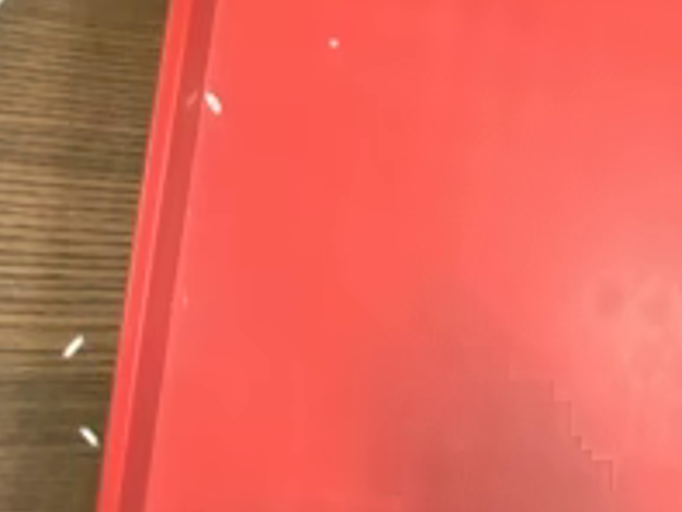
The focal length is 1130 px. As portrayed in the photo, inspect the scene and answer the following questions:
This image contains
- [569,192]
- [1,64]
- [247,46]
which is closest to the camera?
[1,64]

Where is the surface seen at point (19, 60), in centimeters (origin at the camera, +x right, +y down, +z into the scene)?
(-7.6, -4.7, 27.1)

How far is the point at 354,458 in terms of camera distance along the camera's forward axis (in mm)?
308

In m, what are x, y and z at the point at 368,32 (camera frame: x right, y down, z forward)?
(0.008, -0.061, 0.304)

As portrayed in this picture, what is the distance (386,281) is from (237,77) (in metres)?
0.069

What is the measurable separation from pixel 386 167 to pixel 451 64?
36 millimetres

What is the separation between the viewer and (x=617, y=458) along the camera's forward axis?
1.131 ft

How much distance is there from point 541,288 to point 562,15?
0.081m

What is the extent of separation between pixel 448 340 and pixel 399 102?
6.9cm

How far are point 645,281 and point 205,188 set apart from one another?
14.4 cm

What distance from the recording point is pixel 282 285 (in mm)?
297

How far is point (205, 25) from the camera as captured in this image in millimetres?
285

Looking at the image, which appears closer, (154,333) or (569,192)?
(154,333)

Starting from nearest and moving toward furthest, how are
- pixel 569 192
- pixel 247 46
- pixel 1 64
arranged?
pixel 1 64
pixel 247 46
pixel 569 192

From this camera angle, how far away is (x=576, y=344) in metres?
0.337

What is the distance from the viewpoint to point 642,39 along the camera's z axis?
13.41 inches

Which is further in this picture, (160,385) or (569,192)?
(569,192)

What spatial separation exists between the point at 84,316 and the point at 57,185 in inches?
1.29

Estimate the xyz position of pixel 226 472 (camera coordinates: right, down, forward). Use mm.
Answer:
(-29, 56, 293)

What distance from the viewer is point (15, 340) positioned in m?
0.274

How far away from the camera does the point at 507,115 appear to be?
322mm

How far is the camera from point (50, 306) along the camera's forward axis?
276 mm
